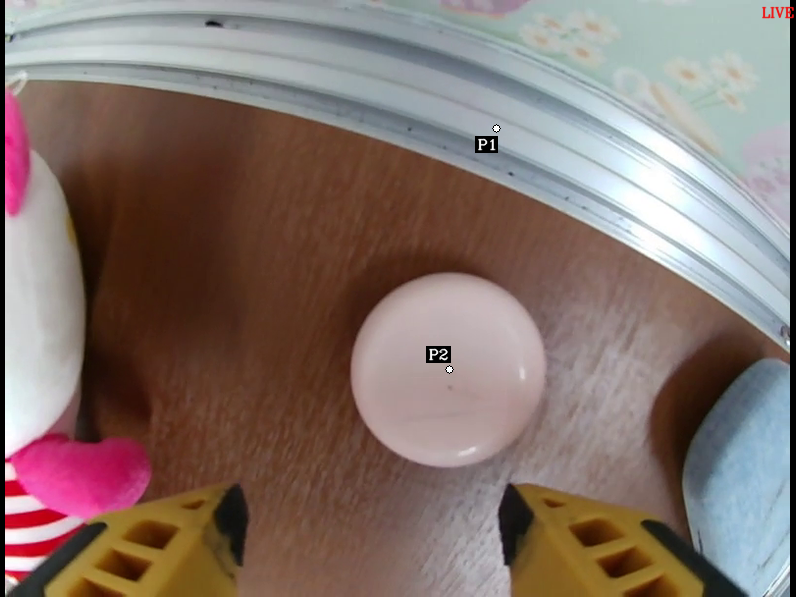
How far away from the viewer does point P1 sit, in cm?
11.8cm or so.
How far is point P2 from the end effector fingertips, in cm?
That's about 3.6cm.
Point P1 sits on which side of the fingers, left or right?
Should be right.
